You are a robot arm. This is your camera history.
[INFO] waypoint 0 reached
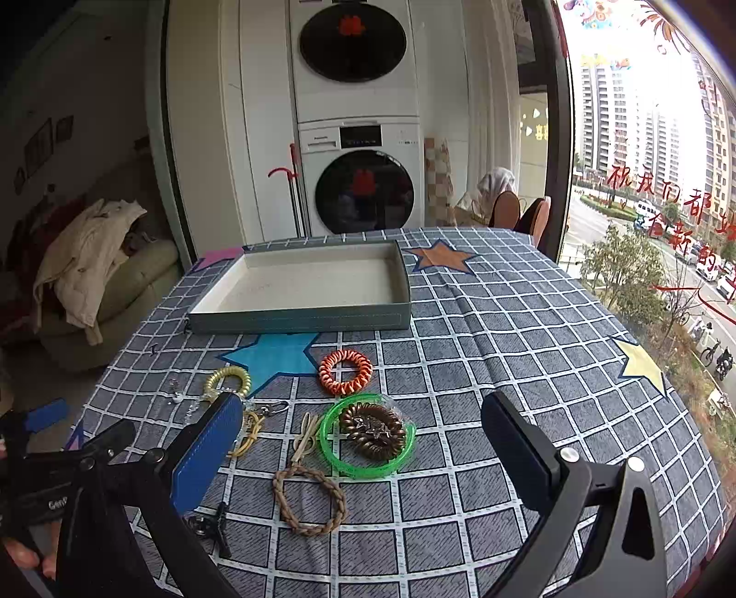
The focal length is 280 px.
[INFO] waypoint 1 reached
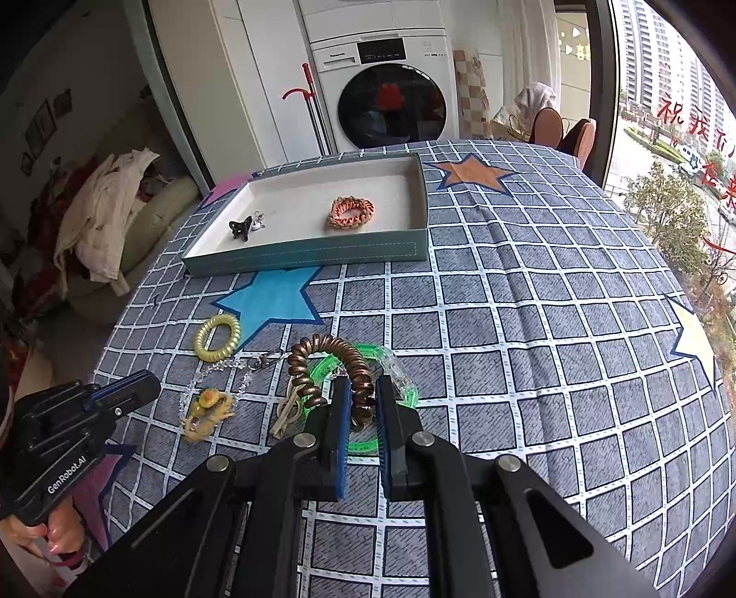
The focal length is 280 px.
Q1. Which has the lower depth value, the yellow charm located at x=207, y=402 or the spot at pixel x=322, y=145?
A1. The yellow charm located at x=207, y=402

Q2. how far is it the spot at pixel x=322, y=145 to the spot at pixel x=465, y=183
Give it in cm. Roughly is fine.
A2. 90 cm

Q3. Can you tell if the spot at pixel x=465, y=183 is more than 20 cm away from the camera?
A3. Yes

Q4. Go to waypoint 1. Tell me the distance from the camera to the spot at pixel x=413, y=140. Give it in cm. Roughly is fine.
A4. 114 cm

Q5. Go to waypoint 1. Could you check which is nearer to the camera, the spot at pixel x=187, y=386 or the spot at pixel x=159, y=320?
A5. The spot at pixel x=187, y=386

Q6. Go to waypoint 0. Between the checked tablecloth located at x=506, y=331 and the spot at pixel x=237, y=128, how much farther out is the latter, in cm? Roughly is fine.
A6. 70 cm

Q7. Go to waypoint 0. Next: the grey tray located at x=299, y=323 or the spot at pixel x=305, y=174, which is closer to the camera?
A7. The grey tray located at x=299, y=323

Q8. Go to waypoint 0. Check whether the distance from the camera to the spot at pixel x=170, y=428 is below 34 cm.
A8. Yes

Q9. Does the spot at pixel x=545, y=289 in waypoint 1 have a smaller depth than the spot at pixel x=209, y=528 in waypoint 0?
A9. No

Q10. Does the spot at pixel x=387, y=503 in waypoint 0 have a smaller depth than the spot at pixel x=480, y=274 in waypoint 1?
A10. Yes

